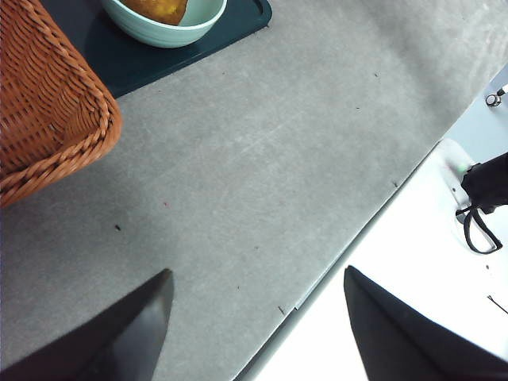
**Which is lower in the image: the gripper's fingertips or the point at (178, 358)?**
the point at (178, 358)

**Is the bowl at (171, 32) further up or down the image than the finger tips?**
up

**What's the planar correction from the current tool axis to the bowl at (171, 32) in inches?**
left 3.1 inches; up 3.5 inches

